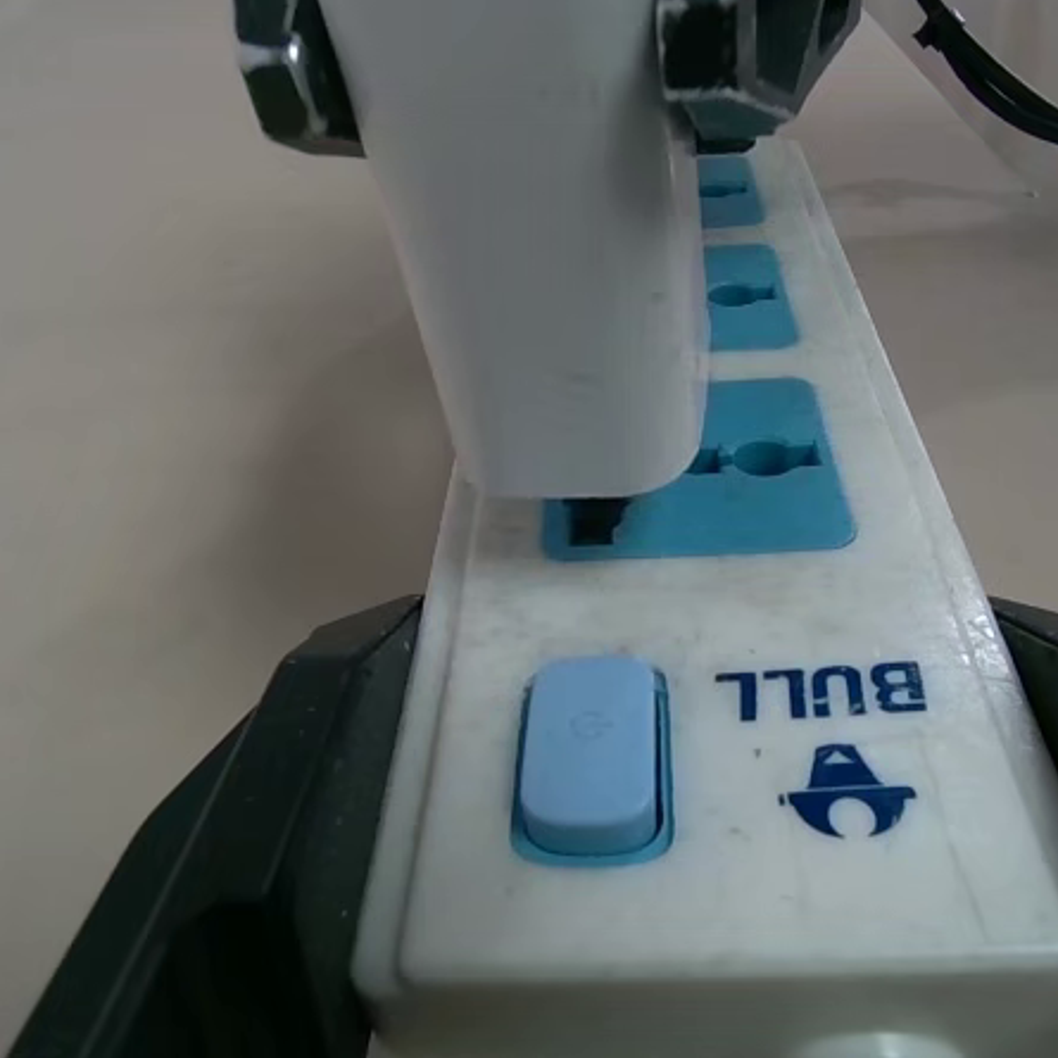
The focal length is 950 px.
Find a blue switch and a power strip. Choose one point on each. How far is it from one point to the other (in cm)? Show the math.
Blue switch: at (590, 795), depth ≈ 7.1 cm
Power strip: at (871, 914), depth ≈ 6.6 cm
Gap in the image plane ≈ 2.1 cm
Depth gap = 7.1 − 6.6 = 0.5 cm
Distance = √(gap in the image plane² + depth gap²) = √(2.1² + 0.5²) = 2.2 cm
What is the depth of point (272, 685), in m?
0.078
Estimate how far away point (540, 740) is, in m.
0.074
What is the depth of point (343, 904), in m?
0.066
